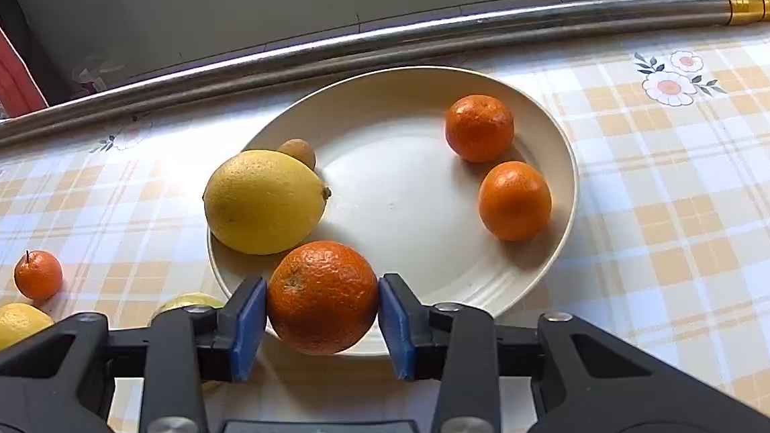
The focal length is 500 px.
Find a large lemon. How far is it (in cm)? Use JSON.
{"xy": [262, 201], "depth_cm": 23.9}
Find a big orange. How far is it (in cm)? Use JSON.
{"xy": [323, 297], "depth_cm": 12.5}
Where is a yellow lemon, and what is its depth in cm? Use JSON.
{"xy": [4, 327], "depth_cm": 22.1}
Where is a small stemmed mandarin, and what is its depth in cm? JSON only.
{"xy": [37, 275], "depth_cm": 28.7}
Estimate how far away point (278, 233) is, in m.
0.244
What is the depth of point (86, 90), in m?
1.511
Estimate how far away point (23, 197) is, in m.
0.401
